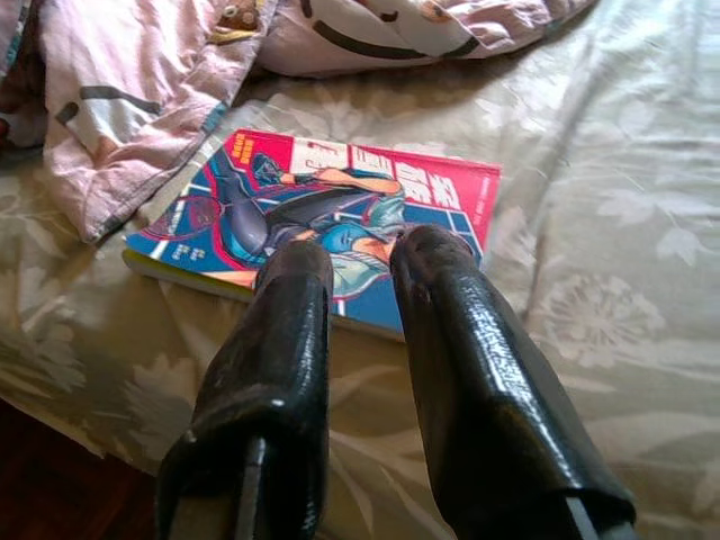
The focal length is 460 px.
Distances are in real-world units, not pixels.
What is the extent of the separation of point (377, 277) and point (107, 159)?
231 mm

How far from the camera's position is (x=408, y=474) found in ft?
0.738

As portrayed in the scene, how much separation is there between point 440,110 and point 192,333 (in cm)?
26.8

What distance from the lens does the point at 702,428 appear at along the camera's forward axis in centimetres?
20.3

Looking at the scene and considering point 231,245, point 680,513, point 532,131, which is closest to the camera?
point 680,513

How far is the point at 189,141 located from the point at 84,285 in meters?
0.131

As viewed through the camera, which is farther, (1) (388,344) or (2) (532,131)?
(2) (532,131)

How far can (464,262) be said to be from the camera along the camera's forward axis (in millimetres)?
76

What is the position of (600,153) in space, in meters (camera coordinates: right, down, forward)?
(0.183, -0.085, 0.330)

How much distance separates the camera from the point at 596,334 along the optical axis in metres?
0.235

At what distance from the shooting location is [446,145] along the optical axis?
350 mm

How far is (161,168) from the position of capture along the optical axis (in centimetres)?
33.8

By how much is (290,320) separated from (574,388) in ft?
0.663

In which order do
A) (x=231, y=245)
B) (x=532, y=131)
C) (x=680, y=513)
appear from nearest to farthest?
(x=680, y=513) < (x=231, y=245) < (x=532, y=131)

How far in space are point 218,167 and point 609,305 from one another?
0.277 metres

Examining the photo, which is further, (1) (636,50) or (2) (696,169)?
(1) (636,50)

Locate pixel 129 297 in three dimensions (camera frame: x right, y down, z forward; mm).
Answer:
(-145, 19, 293)

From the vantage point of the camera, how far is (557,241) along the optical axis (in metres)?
0.276

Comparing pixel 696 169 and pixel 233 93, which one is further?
pixel 233 93

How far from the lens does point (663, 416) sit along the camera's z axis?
0.208 metres

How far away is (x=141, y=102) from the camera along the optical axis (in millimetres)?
362

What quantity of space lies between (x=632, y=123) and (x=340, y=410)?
0.318 metres

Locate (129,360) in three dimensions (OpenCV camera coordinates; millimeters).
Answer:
(-144, 59, 291)
